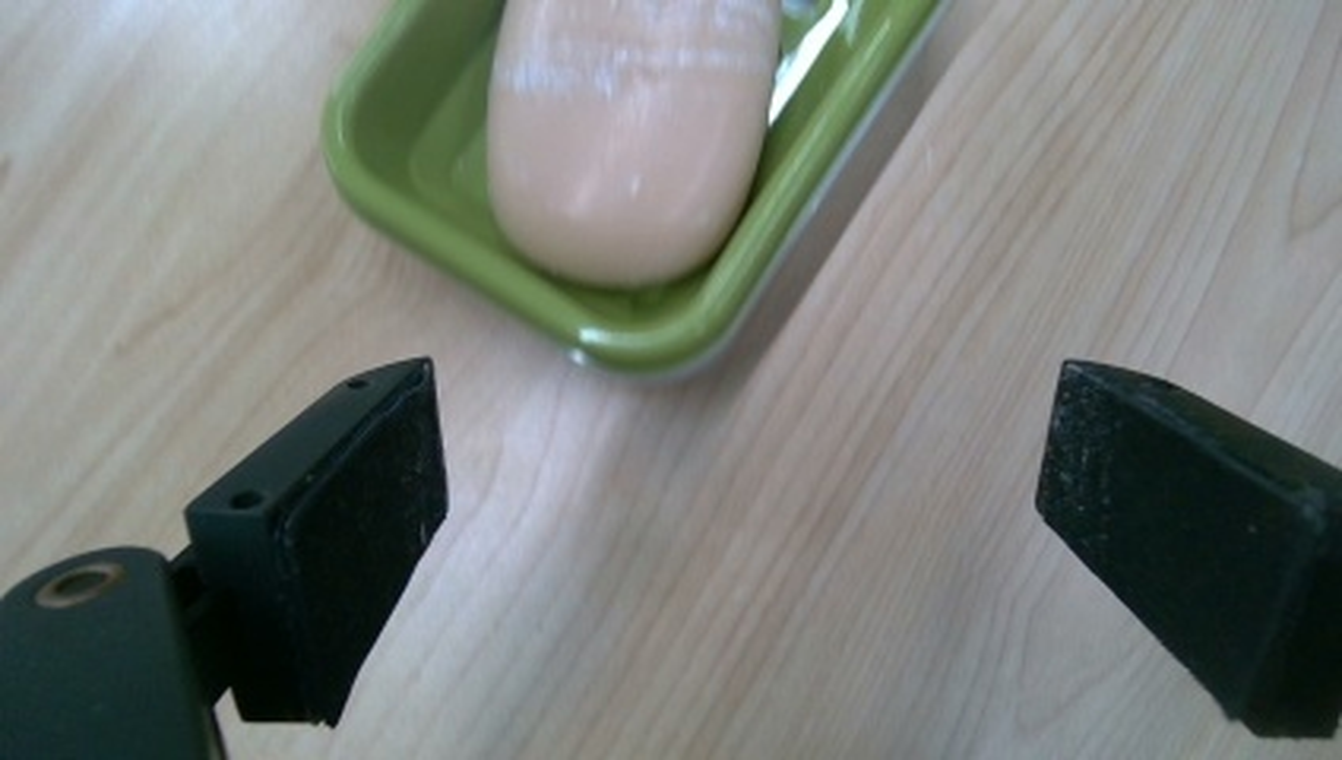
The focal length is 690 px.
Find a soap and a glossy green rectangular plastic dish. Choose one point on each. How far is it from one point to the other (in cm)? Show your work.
Soap: at (631, 80), depth ≈ 13.3 cm
Glossy green rectangular plastic dish: at (403, 128), depth ≈ 15.0 cm
Offset across the image ≈ 5.1 cm
Depth offset = 15.0 - 13.3 = 1.7 cm
Total distance = √(offset across the image² + depth offset²) = √(5.1² + 1.7²) = 5.4 cm
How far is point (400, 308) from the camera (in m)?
0.165
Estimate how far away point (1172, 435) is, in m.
0.075
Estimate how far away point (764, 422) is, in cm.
15.6
